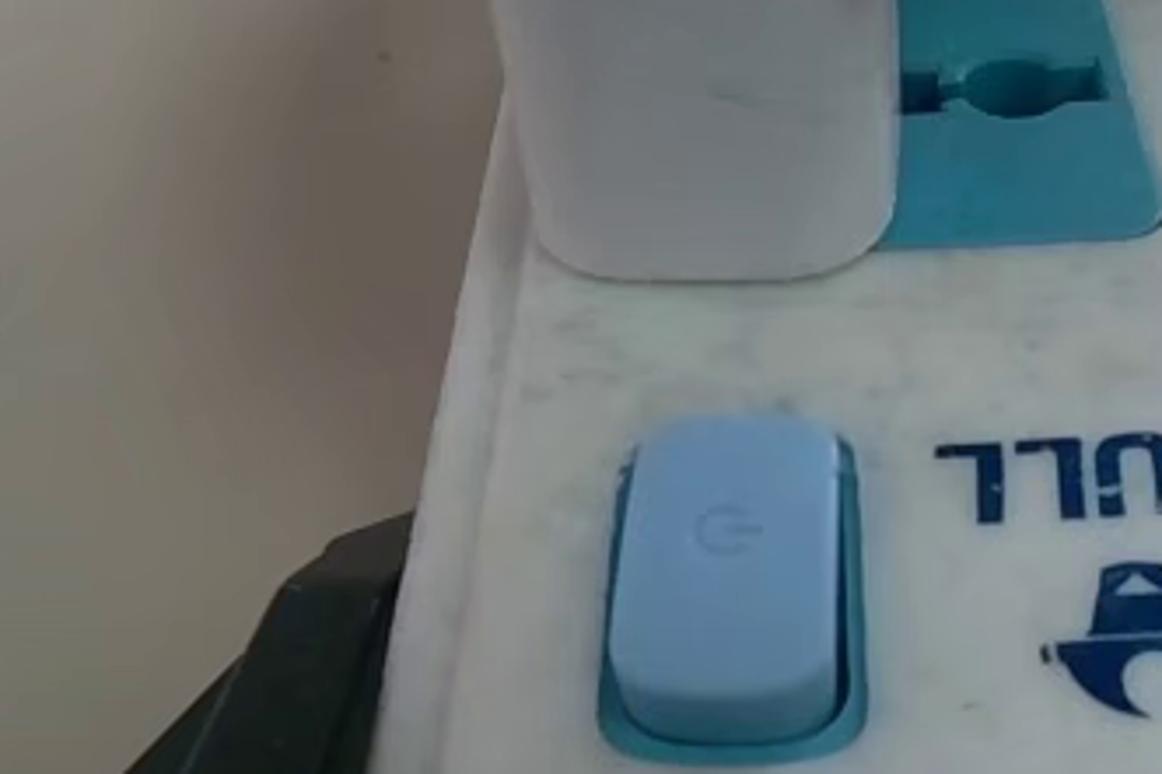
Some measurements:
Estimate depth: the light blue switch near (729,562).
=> 6.8 cm
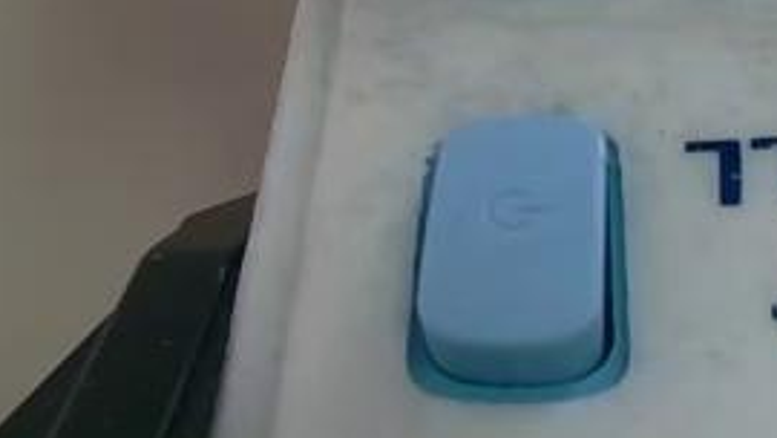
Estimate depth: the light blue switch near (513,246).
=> 6.7 cm
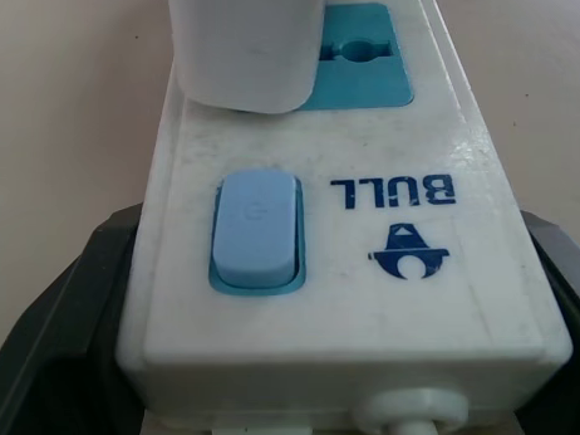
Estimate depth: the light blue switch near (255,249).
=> 6.6 cm
